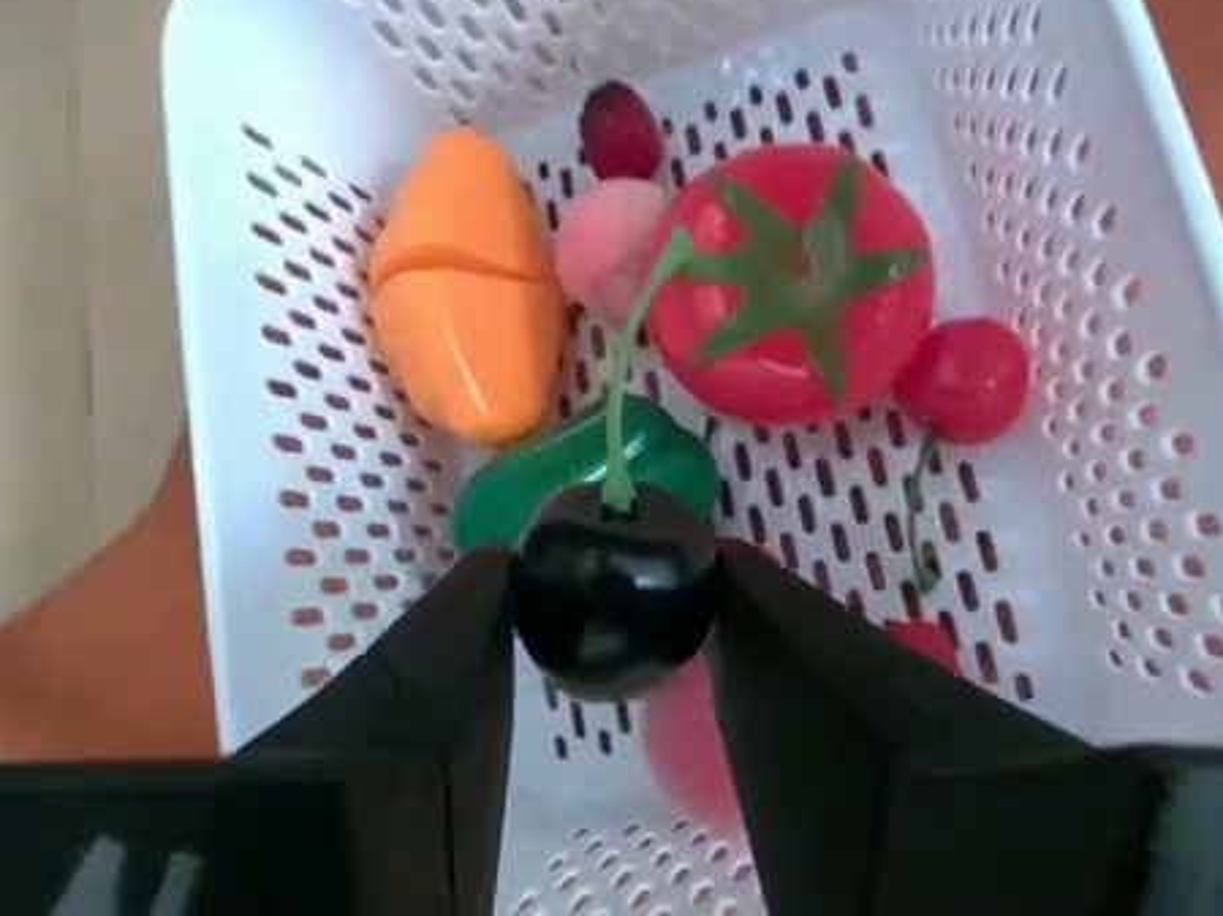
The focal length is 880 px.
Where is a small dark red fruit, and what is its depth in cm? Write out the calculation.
Location: (621, 129)
Edges: (580, 130), (659, 130)
Size in the image = 659 - 580 = 79 px
Real size ≈ 1.8 cm
Distance = focal length · real size / size in the image = 880 · 1.8 / 79 = 20.1 cm
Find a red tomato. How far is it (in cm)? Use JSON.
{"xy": [792, 286], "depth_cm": 15.6}
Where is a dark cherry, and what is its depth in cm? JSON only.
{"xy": [615, 591], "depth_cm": 9.1}
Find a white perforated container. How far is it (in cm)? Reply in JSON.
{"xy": [332, 101], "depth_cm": 20.1}
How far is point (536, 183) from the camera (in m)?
0.227
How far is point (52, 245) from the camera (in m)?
0.304
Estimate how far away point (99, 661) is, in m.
0.225
